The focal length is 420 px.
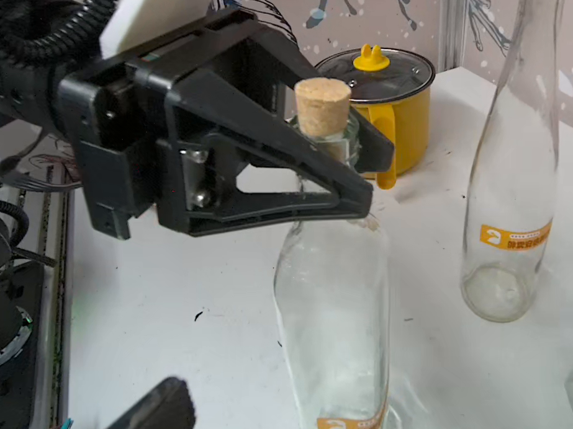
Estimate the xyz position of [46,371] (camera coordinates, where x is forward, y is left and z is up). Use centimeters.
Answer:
(47.0, 20.5, -12.8)

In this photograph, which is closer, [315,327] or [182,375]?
[315,327]

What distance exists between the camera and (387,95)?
493mm

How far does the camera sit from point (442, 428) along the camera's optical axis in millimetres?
337

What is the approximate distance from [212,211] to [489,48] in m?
0.764

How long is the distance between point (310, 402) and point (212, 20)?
20.0cm

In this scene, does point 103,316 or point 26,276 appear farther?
point 26,276

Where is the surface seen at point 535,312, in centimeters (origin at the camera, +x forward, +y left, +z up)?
(38.2, -24.6, -9.4)

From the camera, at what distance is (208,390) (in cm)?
41.5

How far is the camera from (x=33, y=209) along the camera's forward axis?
66.6 cm

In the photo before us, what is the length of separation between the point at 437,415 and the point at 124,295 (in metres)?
0.345

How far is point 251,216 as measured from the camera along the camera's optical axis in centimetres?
18.5

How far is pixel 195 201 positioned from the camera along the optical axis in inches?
7.23

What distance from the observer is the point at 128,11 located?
157 mm

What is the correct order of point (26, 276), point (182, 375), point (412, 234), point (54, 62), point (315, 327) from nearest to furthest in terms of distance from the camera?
point (54, 62), point (315, 327), point (182, 375), point (412, 234), point (26, 276)

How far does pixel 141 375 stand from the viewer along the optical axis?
1.453 ft

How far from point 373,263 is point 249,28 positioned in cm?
12.1

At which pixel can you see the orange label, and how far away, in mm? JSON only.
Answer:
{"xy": [349, 425], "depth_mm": 266}
